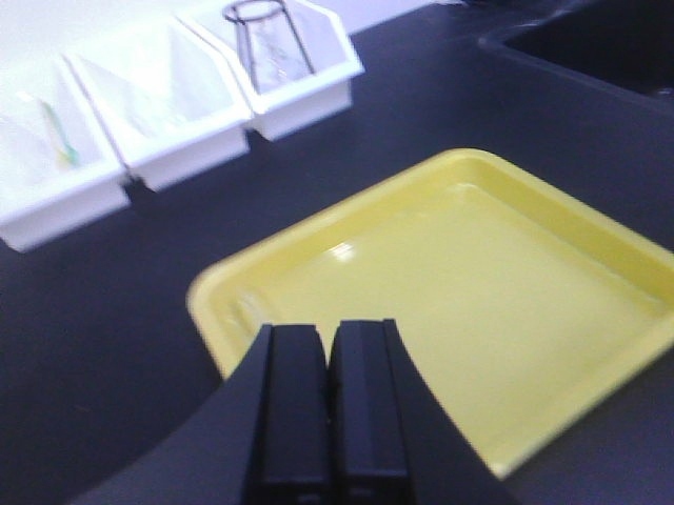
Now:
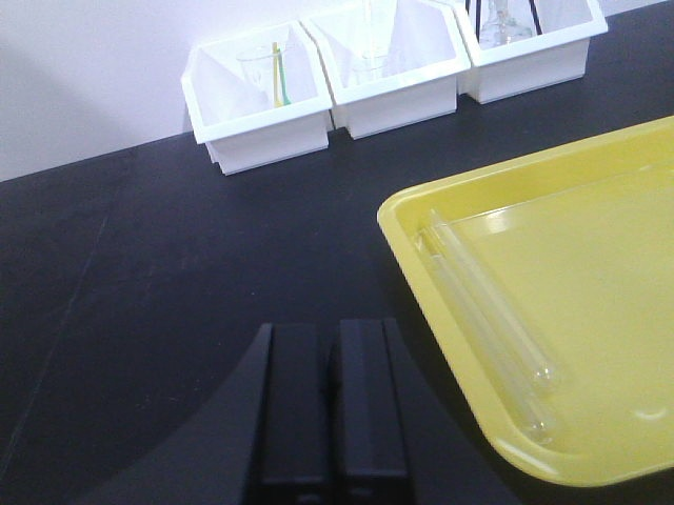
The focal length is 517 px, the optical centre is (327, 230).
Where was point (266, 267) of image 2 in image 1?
[87, 372]
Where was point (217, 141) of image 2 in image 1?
[4, 224]
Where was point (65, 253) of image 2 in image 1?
out of view
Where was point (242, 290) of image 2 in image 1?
[66, 406]
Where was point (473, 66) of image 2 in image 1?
[253, 114]
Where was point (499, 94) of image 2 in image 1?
[284, 130]
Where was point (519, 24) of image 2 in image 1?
[290, 57]
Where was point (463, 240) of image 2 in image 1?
[269, 311]
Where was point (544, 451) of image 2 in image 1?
out of view
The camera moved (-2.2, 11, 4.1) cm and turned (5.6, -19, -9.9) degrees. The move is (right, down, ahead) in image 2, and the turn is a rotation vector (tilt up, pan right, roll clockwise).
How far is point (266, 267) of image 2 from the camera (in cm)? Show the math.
In image 1: (87, 372)
Lens distortion: small
Without the rotation = (87, 372) rotated by (-5.6, 19, 9.9) degrees = (246, 385)
Disparity in y = 385 - 267 = 118 px
Pixels from centre = 385 - 230 = 155 px
Depth = (focal length * move down - pixels from centre * move ahead) / disparity = (517 * 11 - 155 * 4.1) / 118 = (5687 - 635.5) / 118 = 5051.5 / 118 = 42.8 cm
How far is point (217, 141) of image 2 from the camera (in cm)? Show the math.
In image 1: (4, 224)
Lens distortion: small
Without the rotation = (4, 224) rotated by (-5.6, 19, 9.9) degrees = (208, 238)
Disparity in y = 238 - 141 = 97 px
Pixels from centre = 238 - 230 = 8 px
Depth = (focal length * move down - pixels from centre * move ahead) / disparity = (517 * 11 - 8 * 4.1) / 97 = (5687 - 32.8) / 97 = 5654.2 / 97 = 58.3 cm
